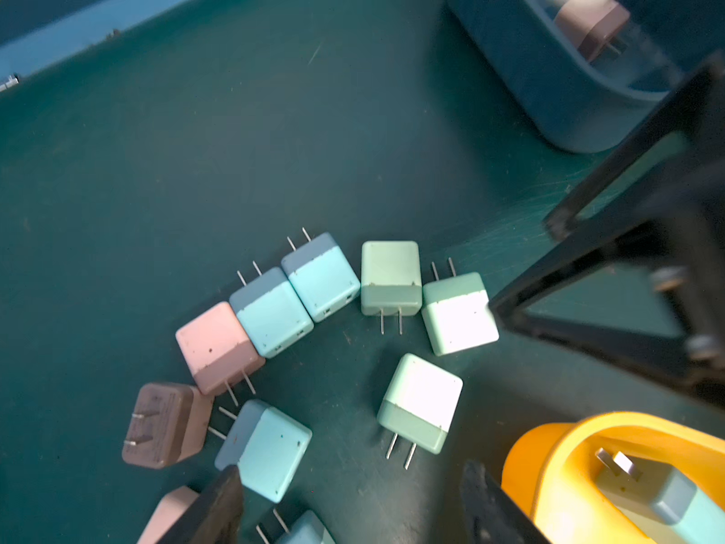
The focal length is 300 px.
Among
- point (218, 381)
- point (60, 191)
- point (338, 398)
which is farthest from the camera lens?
point (60, 191)

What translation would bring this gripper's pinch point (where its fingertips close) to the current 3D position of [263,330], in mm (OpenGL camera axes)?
(-59, 21, -97)

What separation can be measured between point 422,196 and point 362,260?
0.078 meters

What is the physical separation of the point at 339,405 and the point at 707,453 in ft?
0.614

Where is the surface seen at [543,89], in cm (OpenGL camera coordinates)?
(13.5, 12.6, -23.9)

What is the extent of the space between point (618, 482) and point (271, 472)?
7.85 inches

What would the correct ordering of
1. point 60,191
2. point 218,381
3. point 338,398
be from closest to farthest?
point 218,381
point 338,398
point 60,191

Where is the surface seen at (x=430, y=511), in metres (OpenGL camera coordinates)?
(0.042, -0.141, -0.184)

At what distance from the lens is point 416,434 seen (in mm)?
174

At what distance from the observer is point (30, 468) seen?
18.5cm

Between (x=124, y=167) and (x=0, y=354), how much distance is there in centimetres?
15.5

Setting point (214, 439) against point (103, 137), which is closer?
point (214, 439)

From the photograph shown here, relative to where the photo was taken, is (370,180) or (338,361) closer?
(338,361)

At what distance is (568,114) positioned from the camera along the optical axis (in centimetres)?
23.2

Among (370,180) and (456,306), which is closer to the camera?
(456,306)

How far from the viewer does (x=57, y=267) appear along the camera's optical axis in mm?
225

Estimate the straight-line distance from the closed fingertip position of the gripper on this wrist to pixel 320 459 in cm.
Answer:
11.8

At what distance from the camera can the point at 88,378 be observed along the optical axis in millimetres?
202

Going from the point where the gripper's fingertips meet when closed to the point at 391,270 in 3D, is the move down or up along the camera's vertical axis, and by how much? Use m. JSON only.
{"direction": "up", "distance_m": 0.056}

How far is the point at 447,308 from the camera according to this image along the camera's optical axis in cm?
19.7

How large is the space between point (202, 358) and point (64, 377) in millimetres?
114

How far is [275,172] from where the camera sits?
25.1 centimetres

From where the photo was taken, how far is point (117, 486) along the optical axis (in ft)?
0.602

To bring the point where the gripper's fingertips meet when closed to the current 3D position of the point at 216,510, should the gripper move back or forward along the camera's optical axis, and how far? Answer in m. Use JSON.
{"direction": "back", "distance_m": 0.023}

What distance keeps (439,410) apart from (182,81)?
32.9cm

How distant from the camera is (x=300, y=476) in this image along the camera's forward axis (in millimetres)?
188

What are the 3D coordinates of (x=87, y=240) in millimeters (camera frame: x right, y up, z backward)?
(-215, 23, -232)
